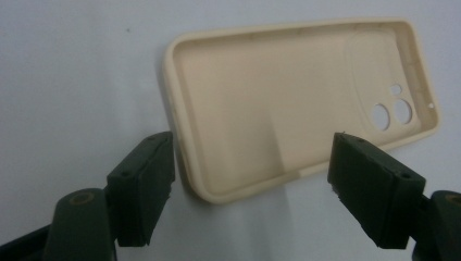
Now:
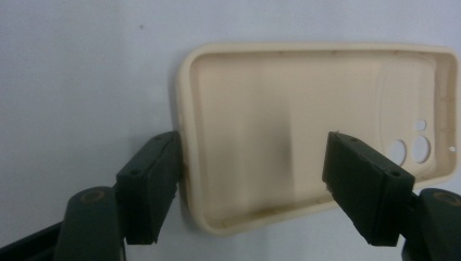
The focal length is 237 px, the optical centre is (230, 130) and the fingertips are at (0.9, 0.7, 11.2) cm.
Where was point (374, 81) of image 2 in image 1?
[341, 54]
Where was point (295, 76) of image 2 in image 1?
[268, 57]
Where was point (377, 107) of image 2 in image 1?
[350, 77]
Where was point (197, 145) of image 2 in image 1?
[191, 130]
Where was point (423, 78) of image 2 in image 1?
[386, 47]
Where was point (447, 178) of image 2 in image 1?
[434, 132]
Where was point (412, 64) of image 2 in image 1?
[372, 36]
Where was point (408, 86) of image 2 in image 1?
[374, 55]
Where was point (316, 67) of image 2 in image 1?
[286, 48]
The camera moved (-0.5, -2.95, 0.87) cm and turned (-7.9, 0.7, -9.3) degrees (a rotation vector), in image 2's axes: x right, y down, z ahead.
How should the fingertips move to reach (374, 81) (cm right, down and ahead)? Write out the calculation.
Same point in image 1: (341, 54)
Lens distortion: small
Without the rotation = (341, 54) rotated by (7.9, -0.7, 9.3) degrees = (357, 37)
Shift in y = 37 - 81 = -44 px
Pixels from centre = 37 - 130 = -93 px
Depth = (focal length × move down - pixels from centre × move ahead) / shift = (237 × (-2.95) - (-93) × 0.87) / (-44) = (-699.15 - (-80.91)) / (-44) = -618.24 / (-44) = 14.1 cm
Right of the camera = (x - centre x) × depth / focal length = (374 - 230) × 14.1 / 237 = 8.6 cm
Down from the camera = (y - centre y) × depth / focal length = (81 - 130) × 14.1 / 237 = -2.9 cm
From the fingertips = (right, down, depth) - fingertips = (8.6, -2.9, 14.1) - (0.9, 0.7, 11.2) = (7.7, -3.6, 2.9) cm
Between the fingers? no
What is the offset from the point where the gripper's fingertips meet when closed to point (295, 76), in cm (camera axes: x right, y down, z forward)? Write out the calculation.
Same point in image 1: (268, 57)
Lens distortion: small
Without the rotation = (268, 57) rotated by (7.9, -0.7, 9.3) degrees = (282, 27)
Shift in y = 27 - 76 = -49 px
Pixels from centre = 27 - 130 = -103 px
Depth = (focal length × move down - pixels from centre × move ahead) / shift = (237 × (-2.95) - (-103) × 0.87) / (-49) = (-699.15 - (-89.61)) / (-49) = -609.54 / (-49) = 12.4 cm
Right of the camera = (x - centre x) × depth / focal length = (295 - 230) × 12.4 / 237 = 3.4 cm
Down from the camera = (y - centre y) × depth / focal length = (76 - 130) × 12.4 / 237 = -2.8 cm
From the fingertips = (right, down, depth) - fingertips = (3.4, -2.8, 12.4) - (0.9, 0.7, 11.2) = (2.5, -3.5, 1.2) cm
Between the fingers? no
